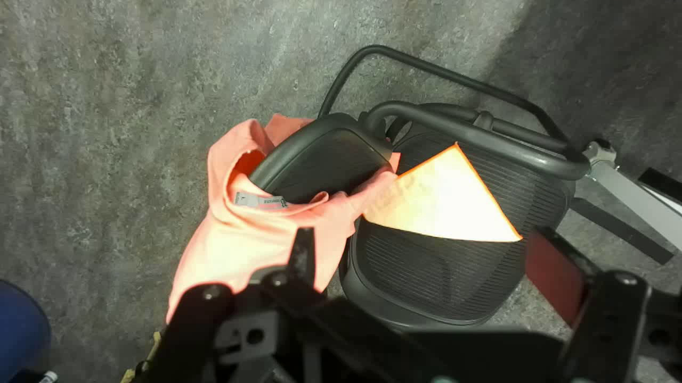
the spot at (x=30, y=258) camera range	1.85 meters
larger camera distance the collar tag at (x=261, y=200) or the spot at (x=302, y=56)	The spot at (x=302, y=56)
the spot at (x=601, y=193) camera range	1.26 meters
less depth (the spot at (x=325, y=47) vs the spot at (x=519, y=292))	The spot at (x=325, y=47)
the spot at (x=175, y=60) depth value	1.35 meters
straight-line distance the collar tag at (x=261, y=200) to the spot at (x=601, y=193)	1.27 meters
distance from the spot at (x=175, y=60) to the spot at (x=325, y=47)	0.53 meters
